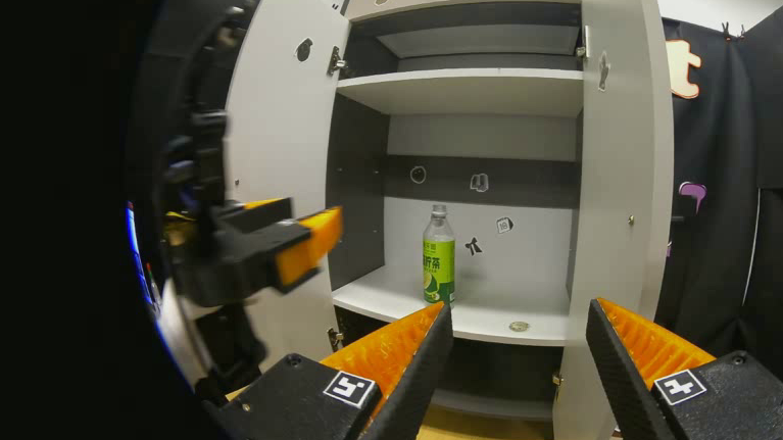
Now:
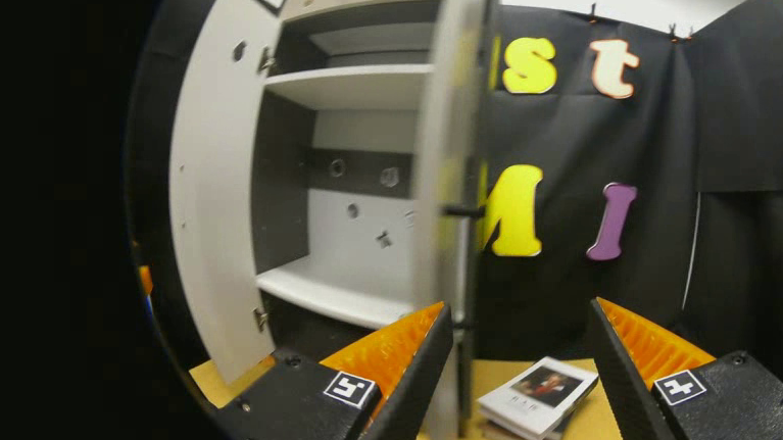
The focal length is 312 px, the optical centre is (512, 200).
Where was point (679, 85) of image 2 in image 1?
[737, 84]
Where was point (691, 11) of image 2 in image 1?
[739, 10]
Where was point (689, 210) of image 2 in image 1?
[750, 207]
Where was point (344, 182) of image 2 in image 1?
[425, 189]
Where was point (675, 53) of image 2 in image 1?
[730, 52]
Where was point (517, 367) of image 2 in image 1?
hidden
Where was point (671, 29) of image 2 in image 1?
[724, 28]
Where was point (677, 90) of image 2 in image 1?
[736, 89]
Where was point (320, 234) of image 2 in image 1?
[397, 243]
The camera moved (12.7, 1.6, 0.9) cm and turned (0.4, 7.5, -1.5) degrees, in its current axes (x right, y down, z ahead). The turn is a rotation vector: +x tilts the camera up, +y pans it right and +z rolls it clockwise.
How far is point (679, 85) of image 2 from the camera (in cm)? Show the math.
Match in image 1: (737, 84)
Lens distortion: too large to triangulate
Depth ≈ 97.5 cm
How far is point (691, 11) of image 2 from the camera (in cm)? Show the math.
Match in image 1: (739, 10)
Lens distortion: too large to triangulate
Depth ≈ 96.9 cm
